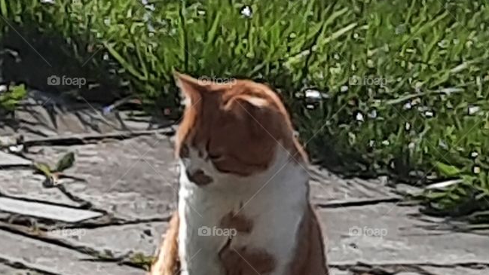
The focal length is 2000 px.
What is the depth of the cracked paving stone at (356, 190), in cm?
560.9
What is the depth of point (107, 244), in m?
5.098
